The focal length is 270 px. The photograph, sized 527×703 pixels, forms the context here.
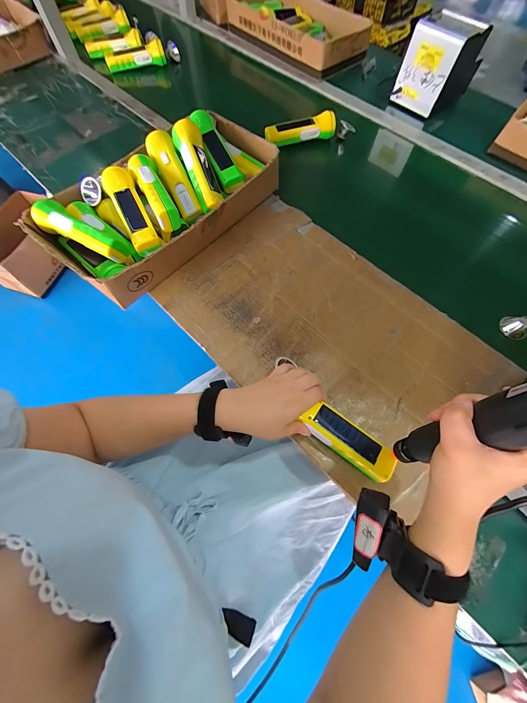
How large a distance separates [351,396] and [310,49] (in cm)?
95.9

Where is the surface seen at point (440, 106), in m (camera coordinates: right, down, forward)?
(0.452, -0.626, 0.684)

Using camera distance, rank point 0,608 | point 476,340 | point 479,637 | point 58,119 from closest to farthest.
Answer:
point 0,608 → point 476,340 → point 58,119 → point 479,637

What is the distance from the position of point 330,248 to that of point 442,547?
46.8cm

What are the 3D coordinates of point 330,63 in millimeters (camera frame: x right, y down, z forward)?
(187, -799, 743)

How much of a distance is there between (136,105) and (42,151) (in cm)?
25.6

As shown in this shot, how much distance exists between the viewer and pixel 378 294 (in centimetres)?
47.7

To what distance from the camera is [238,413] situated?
0.315 m

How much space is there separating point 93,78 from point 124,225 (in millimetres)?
601

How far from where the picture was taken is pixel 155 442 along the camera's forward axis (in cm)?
34.0

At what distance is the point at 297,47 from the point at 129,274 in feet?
2.775

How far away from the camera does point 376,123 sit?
71.6 centimetres

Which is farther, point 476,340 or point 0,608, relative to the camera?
point 476,340

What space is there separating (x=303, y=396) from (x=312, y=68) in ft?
3.143

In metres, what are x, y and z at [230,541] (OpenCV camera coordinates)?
(-0.045, 0.258, 0.364)

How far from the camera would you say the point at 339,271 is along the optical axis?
0.496m

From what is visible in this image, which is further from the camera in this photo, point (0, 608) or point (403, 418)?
point (403, 418)

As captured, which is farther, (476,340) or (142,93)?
(142,93)

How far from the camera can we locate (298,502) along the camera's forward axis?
0.404 m

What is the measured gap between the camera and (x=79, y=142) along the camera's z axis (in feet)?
2.102

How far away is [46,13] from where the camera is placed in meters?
0.723

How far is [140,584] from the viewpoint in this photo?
0.183m

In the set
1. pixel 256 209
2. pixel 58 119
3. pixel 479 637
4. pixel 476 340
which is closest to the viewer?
pixel 476 340
